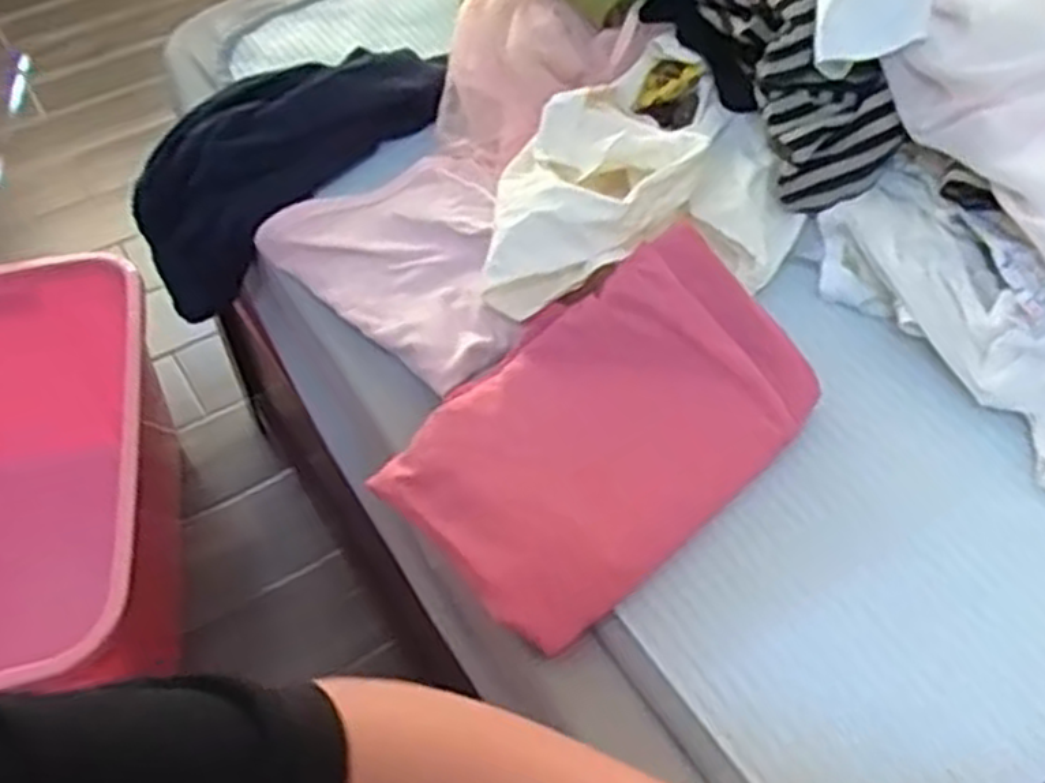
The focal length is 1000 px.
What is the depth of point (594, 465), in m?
0.575
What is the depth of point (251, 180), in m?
0.783
